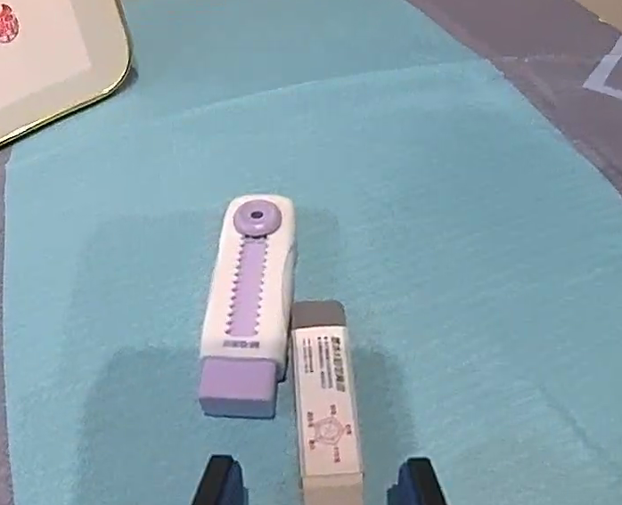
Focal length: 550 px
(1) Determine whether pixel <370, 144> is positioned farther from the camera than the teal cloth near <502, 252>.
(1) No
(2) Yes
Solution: (2) Yes
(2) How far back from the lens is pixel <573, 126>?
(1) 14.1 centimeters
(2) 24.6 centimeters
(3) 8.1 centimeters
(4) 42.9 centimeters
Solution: (2) 24.6 centimeters
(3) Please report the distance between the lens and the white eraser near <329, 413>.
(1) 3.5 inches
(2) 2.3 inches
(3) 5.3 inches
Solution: (3) 5.3 inches
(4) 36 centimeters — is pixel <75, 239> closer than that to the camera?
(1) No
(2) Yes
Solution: (2) Yes
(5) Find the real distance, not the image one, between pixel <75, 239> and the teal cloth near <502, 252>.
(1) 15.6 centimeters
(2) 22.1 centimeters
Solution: (1) 15.6 centimeters
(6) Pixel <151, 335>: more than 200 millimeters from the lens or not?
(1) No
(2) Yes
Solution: (1) No
